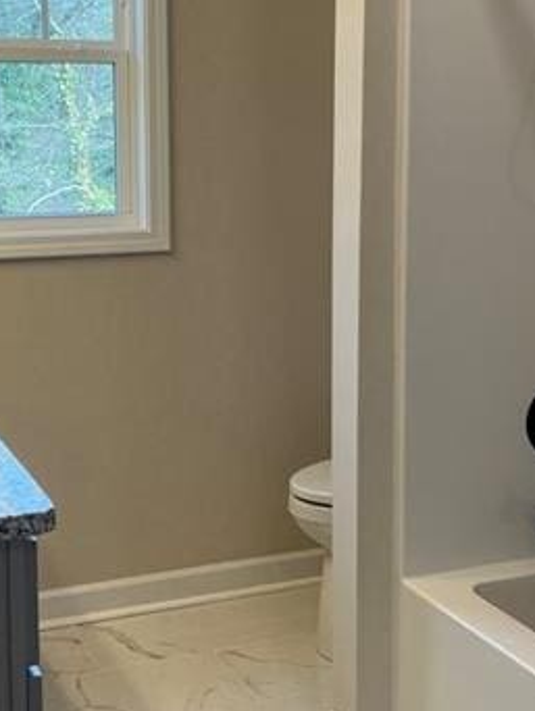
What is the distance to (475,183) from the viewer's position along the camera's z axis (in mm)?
2277

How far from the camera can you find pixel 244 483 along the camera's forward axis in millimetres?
3302

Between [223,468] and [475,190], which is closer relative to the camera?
[475,190]

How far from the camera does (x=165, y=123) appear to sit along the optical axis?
3.01m

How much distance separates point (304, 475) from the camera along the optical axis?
9.74 feet

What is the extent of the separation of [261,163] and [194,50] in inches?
14.7

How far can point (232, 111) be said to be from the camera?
10.1 ft

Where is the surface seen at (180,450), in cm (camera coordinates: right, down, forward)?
(-25, 27, 321)

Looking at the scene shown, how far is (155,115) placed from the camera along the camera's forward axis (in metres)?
2.99

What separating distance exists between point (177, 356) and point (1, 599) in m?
1.73

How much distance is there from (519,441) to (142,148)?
131cm

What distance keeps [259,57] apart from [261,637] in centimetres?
161

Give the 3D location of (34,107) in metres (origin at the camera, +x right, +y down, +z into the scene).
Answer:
(-0.64, -0.68, 2.96)

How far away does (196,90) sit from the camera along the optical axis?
3034mm

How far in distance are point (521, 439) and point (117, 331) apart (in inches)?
46.8

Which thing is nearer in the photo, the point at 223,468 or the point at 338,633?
the point at 338,633

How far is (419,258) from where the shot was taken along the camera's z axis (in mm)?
2257

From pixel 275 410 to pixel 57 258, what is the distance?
80 cm

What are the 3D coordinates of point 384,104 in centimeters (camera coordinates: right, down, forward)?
(23, -50, 220)

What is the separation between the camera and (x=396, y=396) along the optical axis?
2.31 meters
